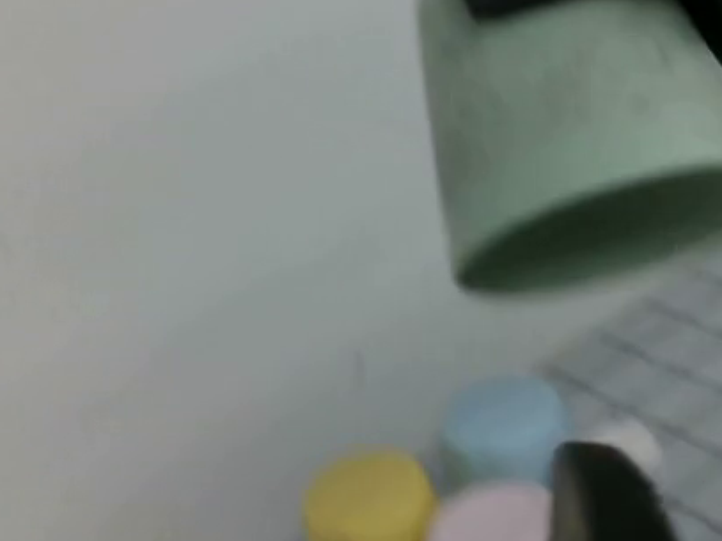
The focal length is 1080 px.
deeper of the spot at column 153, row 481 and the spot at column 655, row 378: The spot at column 655, row 378
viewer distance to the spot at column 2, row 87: 44.8cm
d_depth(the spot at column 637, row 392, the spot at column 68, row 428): 19.8cm
